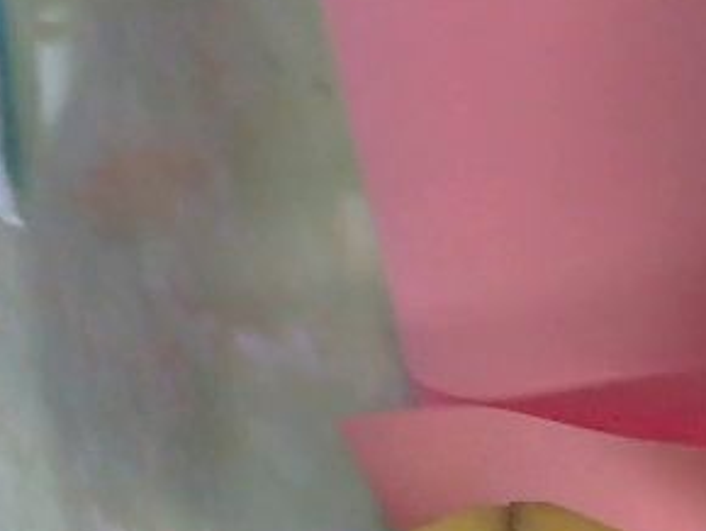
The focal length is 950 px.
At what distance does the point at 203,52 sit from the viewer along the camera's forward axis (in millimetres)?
191

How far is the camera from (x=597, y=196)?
111mm

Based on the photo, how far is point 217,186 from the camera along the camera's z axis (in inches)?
7.92

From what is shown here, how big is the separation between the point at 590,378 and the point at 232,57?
0.317ft

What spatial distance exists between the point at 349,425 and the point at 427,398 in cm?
2.8

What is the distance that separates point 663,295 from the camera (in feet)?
0.351

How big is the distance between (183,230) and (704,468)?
0.142 m

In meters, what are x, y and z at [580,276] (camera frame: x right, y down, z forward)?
(0.029, 0.001, 0.118)

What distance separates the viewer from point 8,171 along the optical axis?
33.2 cm

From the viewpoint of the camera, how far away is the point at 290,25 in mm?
160

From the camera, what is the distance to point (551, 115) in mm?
114

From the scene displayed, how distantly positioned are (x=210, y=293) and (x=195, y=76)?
49 mm

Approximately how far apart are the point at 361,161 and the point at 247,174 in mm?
41

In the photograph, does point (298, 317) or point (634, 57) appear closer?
point (634, 57)

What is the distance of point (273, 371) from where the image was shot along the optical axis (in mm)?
201

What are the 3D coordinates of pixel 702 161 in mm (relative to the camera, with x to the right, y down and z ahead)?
(37, -11, 97)

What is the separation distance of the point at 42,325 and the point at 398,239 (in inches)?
9.04

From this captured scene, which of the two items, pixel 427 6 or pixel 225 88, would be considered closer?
pixel 427 6

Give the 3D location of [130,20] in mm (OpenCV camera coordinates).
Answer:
(-49, -55, 217)

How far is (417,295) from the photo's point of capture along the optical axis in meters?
0.149

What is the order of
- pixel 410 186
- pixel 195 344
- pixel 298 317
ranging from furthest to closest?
pixel 195 344
pixel 298 317
pixel 410 186

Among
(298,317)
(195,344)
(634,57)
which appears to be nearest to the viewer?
(634,57)

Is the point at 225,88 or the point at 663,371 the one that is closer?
the point at 663,371
